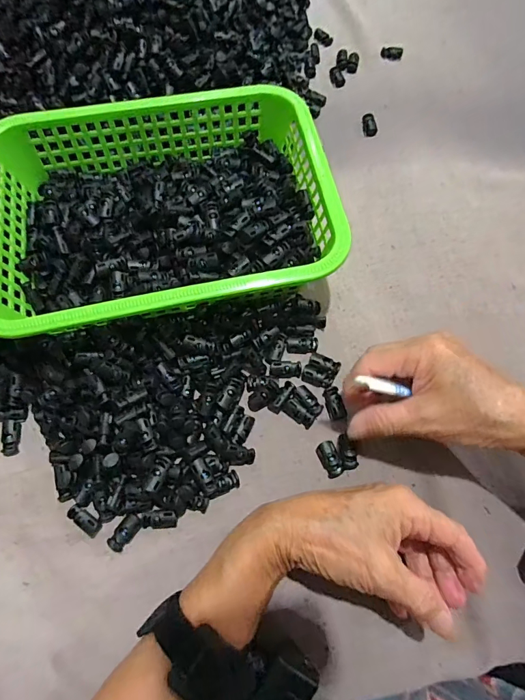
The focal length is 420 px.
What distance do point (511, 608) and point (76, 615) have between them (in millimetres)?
304

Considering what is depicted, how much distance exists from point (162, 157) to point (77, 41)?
0.153 meters

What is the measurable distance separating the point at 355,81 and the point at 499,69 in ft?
0.649

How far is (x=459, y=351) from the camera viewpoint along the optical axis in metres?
0.280

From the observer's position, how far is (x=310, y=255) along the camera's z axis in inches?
13.77

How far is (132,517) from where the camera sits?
312mm

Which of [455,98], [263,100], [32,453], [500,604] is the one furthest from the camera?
[455,98]

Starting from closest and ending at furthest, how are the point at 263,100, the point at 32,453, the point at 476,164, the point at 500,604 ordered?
the point at 500,604
the point at 32,453
the point at 263,100
the point at 476,164

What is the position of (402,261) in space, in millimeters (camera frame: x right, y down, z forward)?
(138, -87, 415)

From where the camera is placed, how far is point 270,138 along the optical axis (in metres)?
0.423

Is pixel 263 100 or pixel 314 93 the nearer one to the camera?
pixel 263 100

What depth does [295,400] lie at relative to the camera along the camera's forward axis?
344mm

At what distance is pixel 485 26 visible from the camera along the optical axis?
1.948 ft

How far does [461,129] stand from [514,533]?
43.6cm

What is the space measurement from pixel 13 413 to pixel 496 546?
0.392m

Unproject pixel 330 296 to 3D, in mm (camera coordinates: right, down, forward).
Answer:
(65, -51, 398)

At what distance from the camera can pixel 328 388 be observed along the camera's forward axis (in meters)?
0.356

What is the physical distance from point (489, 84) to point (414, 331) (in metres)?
0.389

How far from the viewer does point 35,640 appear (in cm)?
28.0

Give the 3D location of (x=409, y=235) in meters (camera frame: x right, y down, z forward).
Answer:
(0.150, -0.116, 0.428)

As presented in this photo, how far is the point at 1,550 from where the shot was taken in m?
0.307

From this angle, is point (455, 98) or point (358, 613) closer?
point (358, 613)

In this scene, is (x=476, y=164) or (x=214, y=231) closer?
(x=214, y=231)
